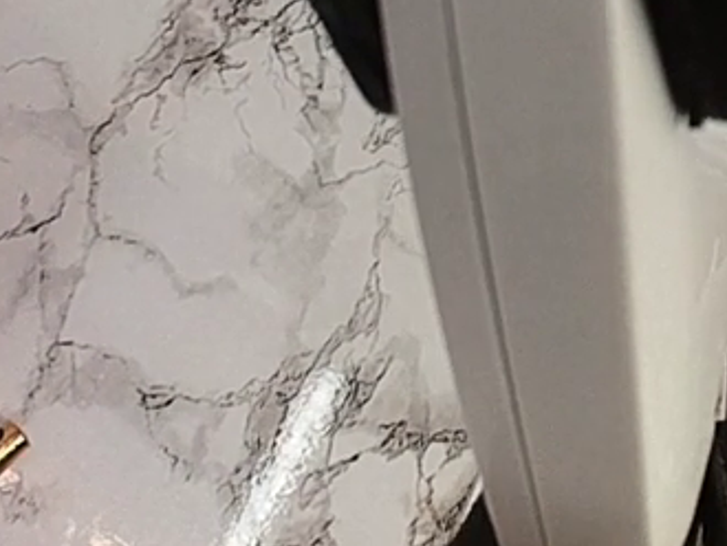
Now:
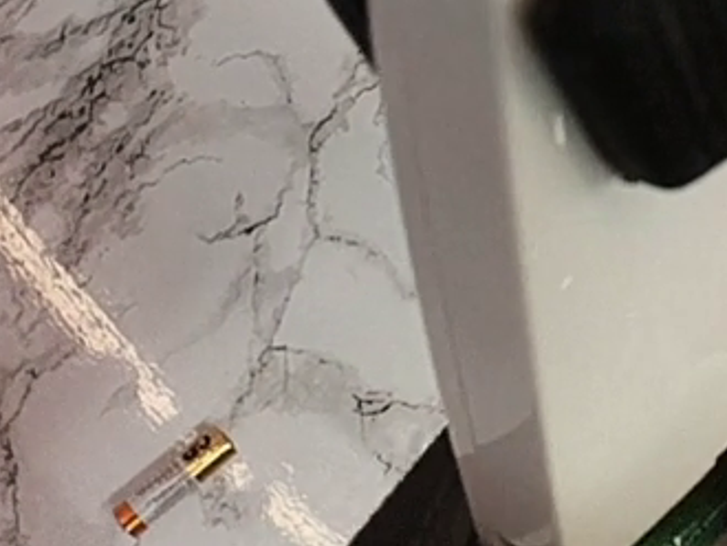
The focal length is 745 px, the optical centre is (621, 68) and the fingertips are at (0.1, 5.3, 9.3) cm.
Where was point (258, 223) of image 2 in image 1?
[43, 222]
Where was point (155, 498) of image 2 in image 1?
out of view
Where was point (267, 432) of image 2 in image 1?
[58, 426]
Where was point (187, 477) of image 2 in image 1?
out of view
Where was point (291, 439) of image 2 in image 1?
[81, 432]
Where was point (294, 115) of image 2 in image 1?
[75, 119]
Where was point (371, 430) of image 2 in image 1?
[157, 424]
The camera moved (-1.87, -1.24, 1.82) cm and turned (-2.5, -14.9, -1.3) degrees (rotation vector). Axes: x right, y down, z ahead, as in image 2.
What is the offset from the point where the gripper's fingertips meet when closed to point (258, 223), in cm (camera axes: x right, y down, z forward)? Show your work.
Match in image 1: (43, 222)
Lens distortion: too large to triangulate
Depth by eye ~ 21.6 cm
Right of the camera ~ -11.6 cm
Down from the camera ~ 5.0 cm
From the fingertips = (right, down, depth) - fingertips = (-11.6, 5.0, 21.6) - (0.1, 5.3, 9.3) = (-11.7, -0.3, 12.3) cm
If I closed now, would that point be between the fingertips? no
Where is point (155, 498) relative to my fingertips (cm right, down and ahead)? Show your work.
Match in image 1: out of view, so can't triangulate
Depth by eye ~ 16.0 cm
Right of the camera ~ -13.4 cm
Down from the camera ~ 12.3 cm
From the fingertips = (right, down, depth) - fingertips = (-13.4, 12.3, 16.0) - (0.1, 5.3, 9.3) = (-13.5, 7.0, 6.7) cm
If I closed now, would that point be between the fingertips? no
